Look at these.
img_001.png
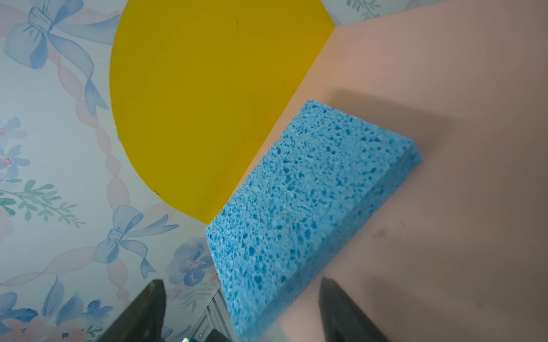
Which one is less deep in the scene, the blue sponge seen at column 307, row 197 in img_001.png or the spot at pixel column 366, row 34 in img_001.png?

blue sponge seen at column 307, row 197 in img_001.png

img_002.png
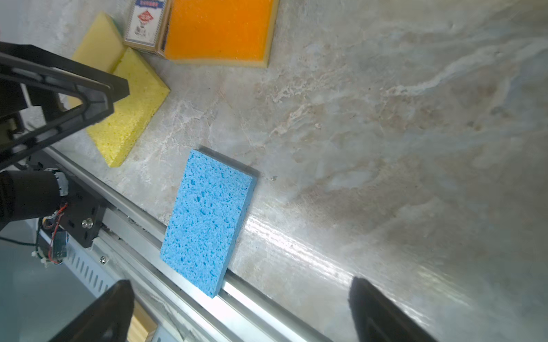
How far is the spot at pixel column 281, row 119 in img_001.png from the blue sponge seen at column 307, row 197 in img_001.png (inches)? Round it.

4

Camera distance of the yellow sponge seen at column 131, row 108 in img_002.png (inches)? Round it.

10

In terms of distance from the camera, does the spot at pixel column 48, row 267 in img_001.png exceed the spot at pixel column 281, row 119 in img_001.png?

yes

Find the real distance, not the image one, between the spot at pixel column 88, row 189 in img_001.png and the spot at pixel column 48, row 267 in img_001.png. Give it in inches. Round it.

7

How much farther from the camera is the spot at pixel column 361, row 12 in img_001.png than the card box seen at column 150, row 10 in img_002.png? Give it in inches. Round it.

12

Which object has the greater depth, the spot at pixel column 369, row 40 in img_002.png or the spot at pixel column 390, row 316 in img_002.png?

spot at pixel column 369, row 40 in img_002.png

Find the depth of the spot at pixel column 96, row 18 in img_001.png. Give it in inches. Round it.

14

